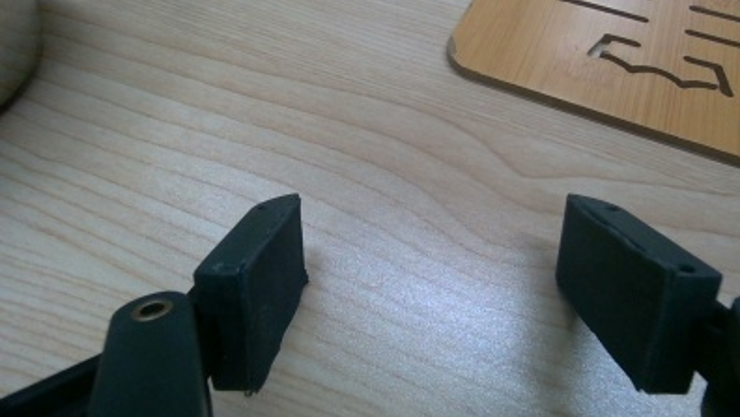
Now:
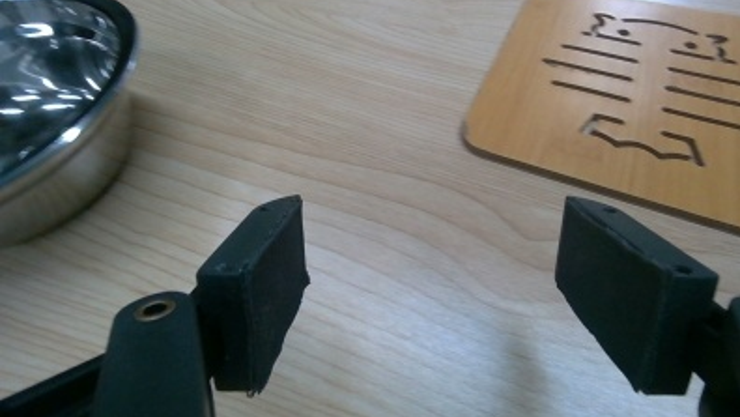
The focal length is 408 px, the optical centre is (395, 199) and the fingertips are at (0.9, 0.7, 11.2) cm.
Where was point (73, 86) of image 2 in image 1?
out of view
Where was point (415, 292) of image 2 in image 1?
[384, 235]
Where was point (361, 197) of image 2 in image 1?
[324, 122]
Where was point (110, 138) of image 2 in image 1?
[10, 45]
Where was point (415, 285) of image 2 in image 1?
[384, 226]
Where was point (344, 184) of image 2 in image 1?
[304, 107]
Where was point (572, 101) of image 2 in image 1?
[580, 20]
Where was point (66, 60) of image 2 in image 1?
out of view
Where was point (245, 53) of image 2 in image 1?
out of view
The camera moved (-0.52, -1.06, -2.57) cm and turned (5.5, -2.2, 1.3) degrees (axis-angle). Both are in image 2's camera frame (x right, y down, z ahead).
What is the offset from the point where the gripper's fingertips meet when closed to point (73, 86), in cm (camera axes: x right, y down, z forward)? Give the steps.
In image 1: out of view, so can't triangulate
Depth ~ 18.7 cm
Right of the camera = (x - centre x) * depth / focal length = (73 - 395) * 18.7 / 408 = -14.8 cm
Down from the camera = (y - centre y) * depth / focal length = (86 - 199) * 18.7 / 408 = -5.2 cm
Offset = (right, down, depth) - fingertips = (-14.8, -5.2, 18.7) - (0.9, 0.7, 11.2) = (-15.7, -5.9, 7.5) cm
If I closed now, would that point be between the fingertips? no
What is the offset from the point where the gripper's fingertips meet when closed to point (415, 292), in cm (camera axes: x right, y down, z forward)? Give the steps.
In image 1: (384, 235)
Lens distortion: small
With the camera's turn undone = (384, 235) rotated by (-5.5, 2.2, -1.3) degrees = (401, 275)
Shift in y = 275 - 292 = -17 px
Pixels from centre = 275 - 199 = 76 px
Depth = (focal length * move down - pixels from centre * move ahead) / shift = (408 * (-1.06) - 76 * (-2.57)) / (-17) = (-432.48 - (-195.32)) / (-17) = -237.16 / (-17) = 14.0 cm
Right of the camera = (x - centre x) * depth / focal length = (415 - 395) * 14.0 / 408 = 0.7 cm
Down from the camera = (y - centre y) * depth / focal length = (292 - 199) * 14.0 / 408 = 3.2 cm
Offset = (right, down, depth) - fingertips = (0.7, 3.2, 14.0) - (0.9, 0.7, 11.2) = (-0.2, 2.5, 2.8) cm
If I closed now, would that point be between the fingertips? no
